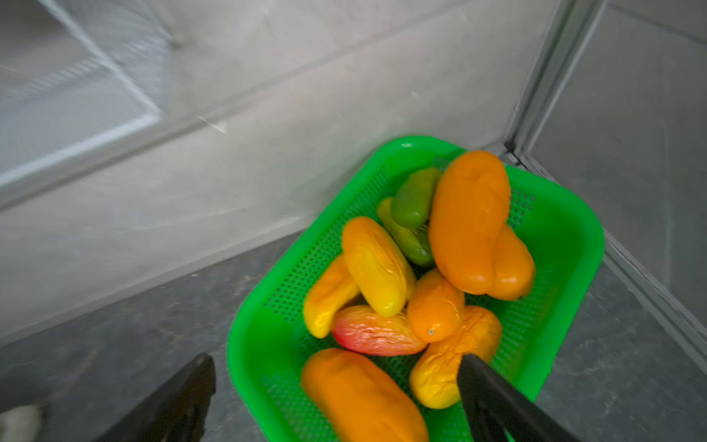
Tell me: the green basket seen at (247, 327) or the point at (217, 294), which is nearer the camera?
Answer:
green basket seen at (247, 327)
How much distance separates the camera from the point at (339, 227), in mm?
Answer:
348
In this picture, how far from the camera is the point at (499, 207), in mm?
Answer:
281
How far is the point at (331, 346) from where the picture was taken, in mm?
Answer:
333
In terms of depth, which comes first from the camera: the point at (520, 219) or the point at (521, 142)?
Answer:
point at (520, 219)
Measure the straight-line distance from the point at (499, 207) to the green basket seen at (247, 327). Use mm.
Answer:
311
Length of the straight line joining the point at (610, 32) and the point at (521, 142), in mm?
Answer:
172
I want to know how far the point at (610, 32) is from the camera. Use mm.
Answer:
324
